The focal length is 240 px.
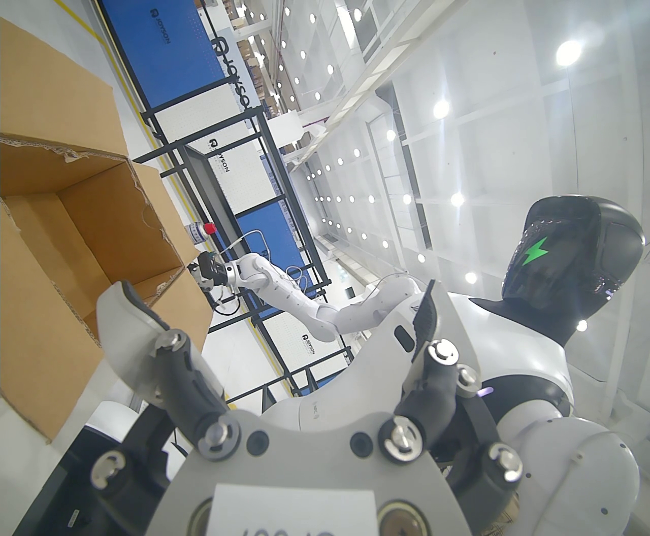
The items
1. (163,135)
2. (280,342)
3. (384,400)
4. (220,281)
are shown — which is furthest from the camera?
(280,342)

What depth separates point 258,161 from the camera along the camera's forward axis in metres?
2.982

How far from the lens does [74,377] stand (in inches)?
7.16

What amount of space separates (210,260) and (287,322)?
3045 millimetres

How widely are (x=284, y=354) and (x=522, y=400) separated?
11.815 feet

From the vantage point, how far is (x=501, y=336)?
36.3cm

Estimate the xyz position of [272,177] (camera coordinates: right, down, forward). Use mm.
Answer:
(-488, -1220, 3105)

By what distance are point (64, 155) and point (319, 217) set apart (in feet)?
23.890

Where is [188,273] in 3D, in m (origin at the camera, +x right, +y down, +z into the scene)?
(-0.261, 0.002, 0.513)

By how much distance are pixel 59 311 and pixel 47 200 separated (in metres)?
0.353

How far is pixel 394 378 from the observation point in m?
0.394

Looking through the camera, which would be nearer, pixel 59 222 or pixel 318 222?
pixel 59 222

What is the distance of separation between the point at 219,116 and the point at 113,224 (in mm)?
2870

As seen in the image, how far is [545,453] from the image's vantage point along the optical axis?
233 mm

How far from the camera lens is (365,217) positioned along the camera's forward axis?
7.180m

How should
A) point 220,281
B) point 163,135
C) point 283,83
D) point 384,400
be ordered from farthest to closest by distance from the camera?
point 283,83
point 163,135
point 220,281
point 384,400

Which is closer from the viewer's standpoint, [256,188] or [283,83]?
[256,188]

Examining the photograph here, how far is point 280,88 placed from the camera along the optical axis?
6.342m

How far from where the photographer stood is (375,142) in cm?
592.7

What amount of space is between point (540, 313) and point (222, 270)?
70.2 centimetres

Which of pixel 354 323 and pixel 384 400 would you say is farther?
pixel 354 323

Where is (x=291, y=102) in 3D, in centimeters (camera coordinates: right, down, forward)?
(-50.9, -465.6, 649.7)

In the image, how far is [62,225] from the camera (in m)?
0.415
